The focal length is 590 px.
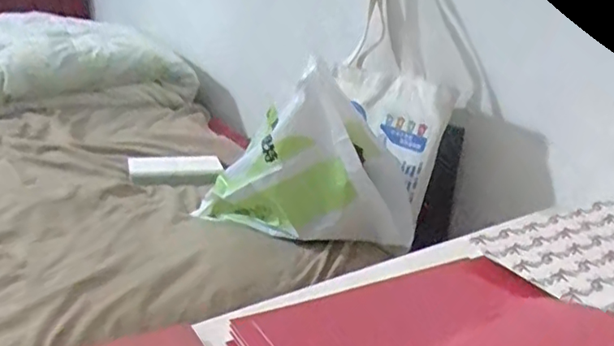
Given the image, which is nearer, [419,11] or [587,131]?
[587,131]

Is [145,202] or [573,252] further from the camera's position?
[145,202]

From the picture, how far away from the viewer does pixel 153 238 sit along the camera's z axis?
2.725 feet

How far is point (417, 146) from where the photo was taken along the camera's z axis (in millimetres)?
896

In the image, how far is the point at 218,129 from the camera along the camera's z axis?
54.37 inches

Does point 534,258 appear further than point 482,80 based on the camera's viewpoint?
No

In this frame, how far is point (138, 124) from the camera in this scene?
1.296 meters

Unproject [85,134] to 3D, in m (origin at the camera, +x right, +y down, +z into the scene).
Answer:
(-0.494, -0.086, 1.318)

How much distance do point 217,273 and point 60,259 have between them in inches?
8.88

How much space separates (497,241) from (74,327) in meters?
0.462

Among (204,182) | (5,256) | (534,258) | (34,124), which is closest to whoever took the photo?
(534,258)

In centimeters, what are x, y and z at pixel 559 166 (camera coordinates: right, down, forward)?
(36.2, -1.0, 84.6)

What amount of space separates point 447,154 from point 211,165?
42.8 cm

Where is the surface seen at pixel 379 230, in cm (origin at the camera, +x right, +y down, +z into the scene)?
(10.6, 8.3, 85.8)

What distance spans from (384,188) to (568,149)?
0.880 feet

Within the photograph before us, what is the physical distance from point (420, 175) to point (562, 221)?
268 mm

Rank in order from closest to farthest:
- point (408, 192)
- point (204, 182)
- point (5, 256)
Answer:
point (5, 256)
point (408, 192)
point (204, 182)

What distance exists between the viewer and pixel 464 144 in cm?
96.1

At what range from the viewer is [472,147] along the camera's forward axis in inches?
37.62

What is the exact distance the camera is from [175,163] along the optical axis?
1.061 meters

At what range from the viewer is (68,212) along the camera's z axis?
0.913 metres

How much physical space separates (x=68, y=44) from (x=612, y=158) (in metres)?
1.182

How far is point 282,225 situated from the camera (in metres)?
0.869
